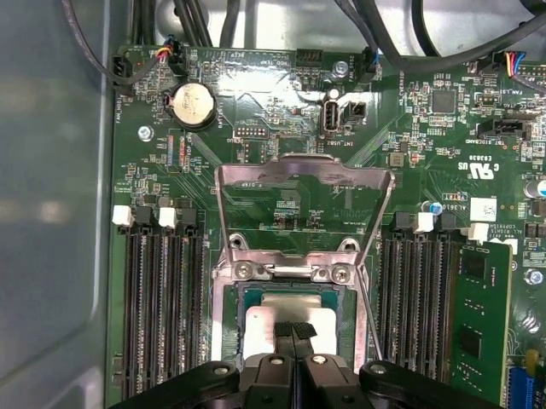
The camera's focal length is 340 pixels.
Q1. At what distance from the camera does the cpu cover located at [299, 169] appear? A rough figure will do.
A1. Somewhere near 4 inches.

Q2. Give me the range from the camera to pixel [267, 66]. A rough figure will do.
A2. About 7 inches from the camera.

Q3. How far do you reckon pixel [177, 233] is from the cpu cover located at [299, 169]? A rough figure will do.
A3. About 3 inches, straight-line.

Q4. Camera-to-pixel [484, 272] range? A rough figure will do.
A4. Somewhere near 6 inches.

Q5. Please tell me the depth of pixel [434, 159] as seen from the camera. A rough figure will do.
A5. 7 inches from the camera.

Q6. Between pixel [267, 66] and pixel [149, 24], how far is it? A rough figure will do.
A6. approx 3 inches

Q7. Depth to pixel [185, 203], please. A rough figure will do.
A7. It's 7 inches away.

